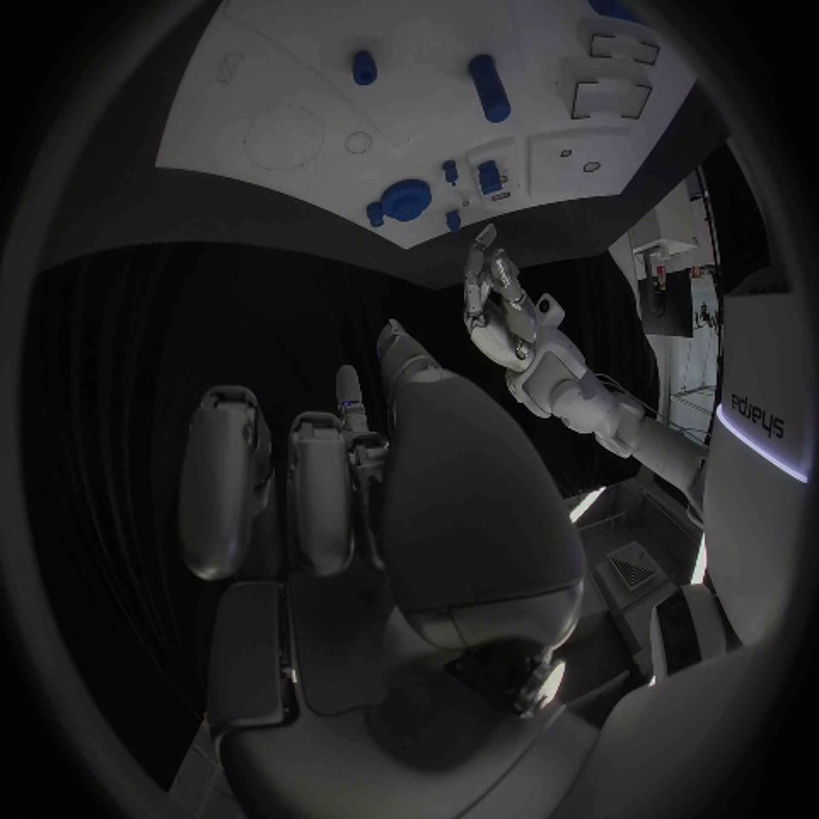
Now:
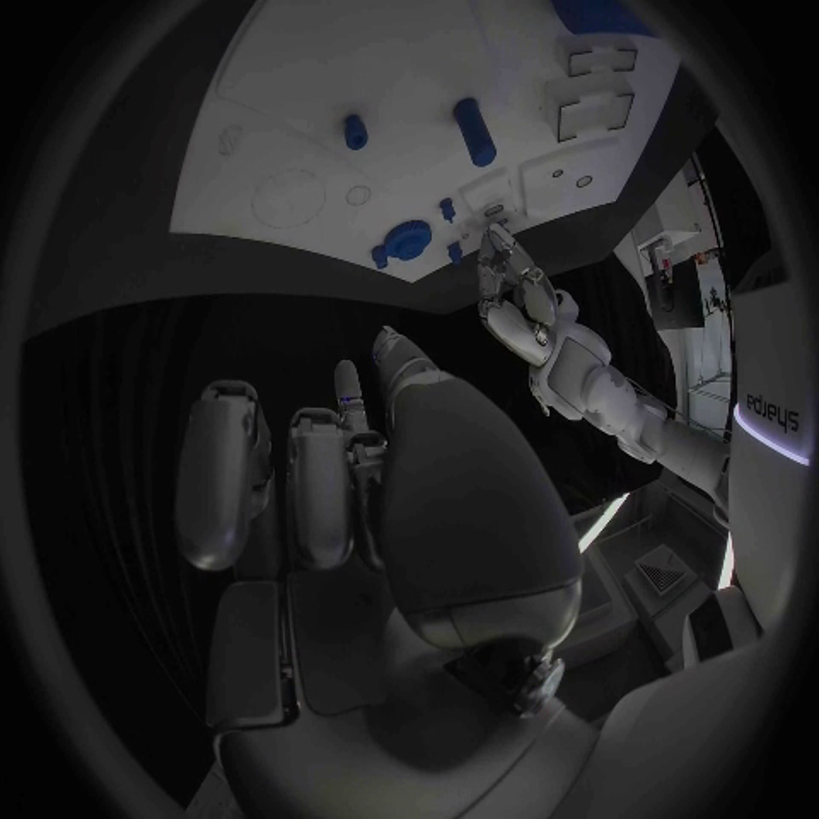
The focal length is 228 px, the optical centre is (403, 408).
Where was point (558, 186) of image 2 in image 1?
[565, 167]
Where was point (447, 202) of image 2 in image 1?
[451, 164]
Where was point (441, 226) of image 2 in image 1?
[441, 189]
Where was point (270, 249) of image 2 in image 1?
[260, 194]
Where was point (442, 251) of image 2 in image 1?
[440, 218]
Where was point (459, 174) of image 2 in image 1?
[467, 137]
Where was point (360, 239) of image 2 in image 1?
[356, 193]
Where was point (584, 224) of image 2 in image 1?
[586, 213]
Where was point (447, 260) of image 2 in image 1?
[445, 228]
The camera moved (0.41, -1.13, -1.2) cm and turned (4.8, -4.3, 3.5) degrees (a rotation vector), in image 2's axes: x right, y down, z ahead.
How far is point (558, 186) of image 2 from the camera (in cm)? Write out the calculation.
Match in image 1: (565, 167)
Lens distortion: too large to triangulate
Depth by eye ~ 19.3 cm
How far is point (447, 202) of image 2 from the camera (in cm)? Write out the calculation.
Match in image 1: (451, 164)
Lens distortion: too large to triangulate
Depth by eye ~ 21.7 cm
